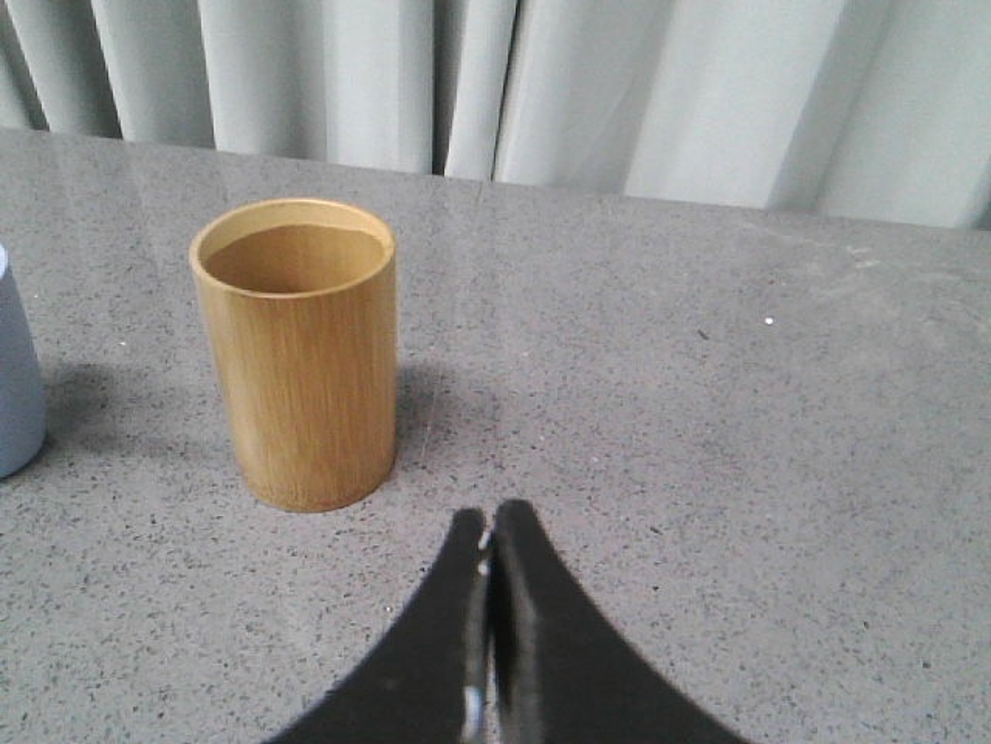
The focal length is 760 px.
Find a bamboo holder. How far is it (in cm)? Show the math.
Position in the image: (294, 275)
Endpoints: (291, 199), (298, 510)
Span in pixels = sqrt((298 - 291)^2 + (510 - 199)^2) = 311 px
Real span ≈ 14.5 cm
Distance from the camera = focal length * real span / span in pixels = 760 * 14.5 / 311 = 35.4 cm
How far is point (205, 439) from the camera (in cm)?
40.1
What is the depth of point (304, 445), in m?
0.337
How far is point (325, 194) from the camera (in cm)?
61.7
